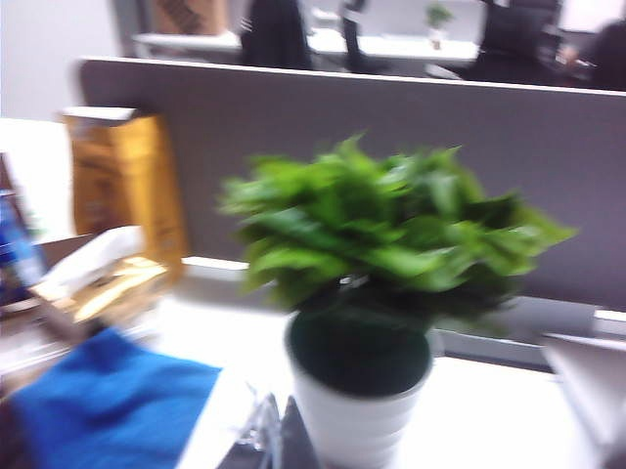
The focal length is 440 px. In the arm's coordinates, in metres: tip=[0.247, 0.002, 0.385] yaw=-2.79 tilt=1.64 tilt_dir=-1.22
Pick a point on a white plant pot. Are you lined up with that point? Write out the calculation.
White plant pot: pixel (356, 415)
Spot straight below the gripper: below the picture
Offset right in the picture ~ 0.038 m
Offset up in the picture ~ 0.217 m
Picture right, in the arm's axes = (cos(yaw), sin(yaw)) = (cos(-2.79), sin(-2.79)) = (-0.939, -0.344)
Picture up, in the arm's axes = (-sin(yaw), cos(yaw)) = (0.344, -0.939)
Move = offset right * picture right + offset up * picture up = 0.038 * (-0.939, -0.344) + 0.217 * (0.344, -0.939) = (0.039, -0.217) m
Goal = tip + move = (0.247, 0.002) + (0.039, -0.217) = (0.286, -0.215) m
Distance to move = sqrt(0.039**2 + (-0.217)**2) = 0.220 m
Lined up (within 0.02 m)? 0.220 >= 0.02, so no
